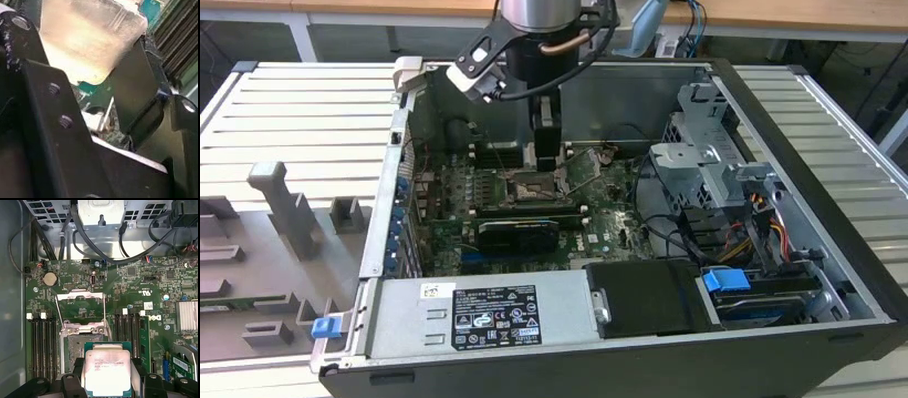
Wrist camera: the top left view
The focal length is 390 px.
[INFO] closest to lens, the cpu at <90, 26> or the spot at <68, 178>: The spot at <68, 178>
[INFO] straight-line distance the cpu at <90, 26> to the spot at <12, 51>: 5.4 cm
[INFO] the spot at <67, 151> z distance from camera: 7.3 cm
